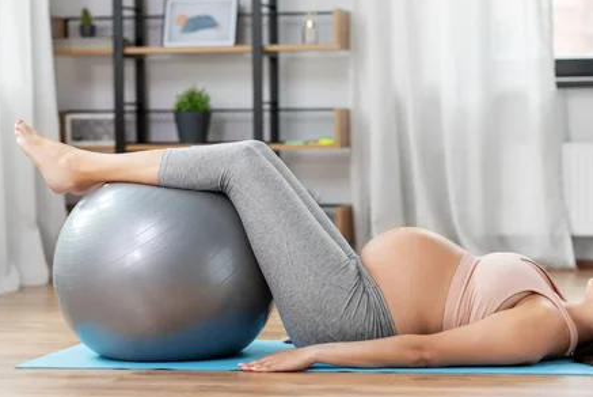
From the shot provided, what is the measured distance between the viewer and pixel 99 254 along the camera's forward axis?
9.17 ft

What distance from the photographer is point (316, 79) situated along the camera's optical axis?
229 inches

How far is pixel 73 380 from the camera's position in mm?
2762

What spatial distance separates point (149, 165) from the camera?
112 inches

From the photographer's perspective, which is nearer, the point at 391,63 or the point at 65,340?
the point at 65,340

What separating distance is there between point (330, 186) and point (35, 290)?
155cm

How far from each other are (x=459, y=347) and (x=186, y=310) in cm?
62

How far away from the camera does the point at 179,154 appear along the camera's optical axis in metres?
2.86

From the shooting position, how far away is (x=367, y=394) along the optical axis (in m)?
2.51

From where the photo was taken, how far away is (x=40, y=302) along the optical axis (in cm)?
446

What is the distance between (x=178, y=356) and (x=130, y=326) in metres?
0.16

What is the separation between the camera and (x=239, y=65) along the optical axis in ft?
19.2

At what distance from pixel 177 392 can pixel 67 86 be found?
3.62 metres

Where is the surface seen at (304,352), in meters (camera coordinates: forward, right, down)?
(2.73, 0.02, 0.34)

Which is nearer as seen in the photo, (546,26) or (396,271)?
(396,271)

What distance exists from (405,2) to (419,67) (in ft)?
0.98

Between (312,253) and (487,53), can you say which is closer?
(312,253)

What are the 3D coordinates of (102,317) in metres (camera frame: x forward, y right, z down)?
(2.83, -0.44, 0.27)

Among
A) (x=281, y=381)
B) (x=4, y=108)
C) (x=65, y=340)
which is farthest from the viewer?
(x=4, y=108)

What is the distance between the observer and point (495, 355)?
272 centimetres

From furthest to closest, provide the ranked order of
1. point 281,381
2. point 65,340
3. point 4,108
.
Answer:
point 4,108 → point 65,340 → point 281,381

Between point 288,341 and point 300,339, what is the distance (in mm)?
486

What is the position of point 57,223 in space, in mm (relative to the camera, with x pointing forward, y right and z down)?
(5366, -1023, 108)
